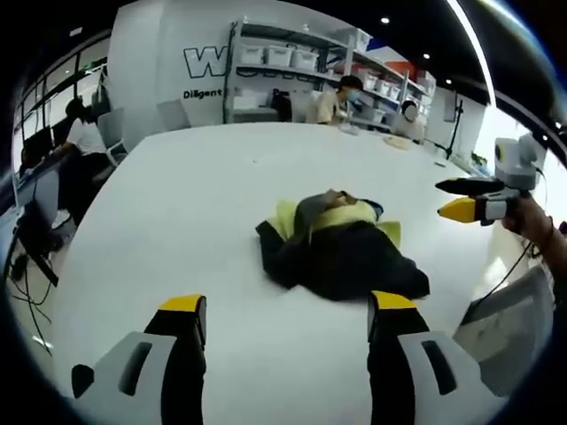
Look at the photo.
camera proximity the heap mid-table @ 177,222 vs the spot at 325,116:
The heap mid-table @ 177,222.
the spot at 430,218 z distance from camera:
38.8 cm.
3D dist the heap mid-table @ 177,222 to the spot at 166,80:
244.9 cm.
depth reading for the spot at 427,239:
31.7 cm.
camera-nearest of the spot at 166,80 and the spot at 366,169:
The spot at 366,169.
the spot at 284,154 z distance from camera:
58.6 cm.
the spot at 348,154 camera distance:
68.5 cm.
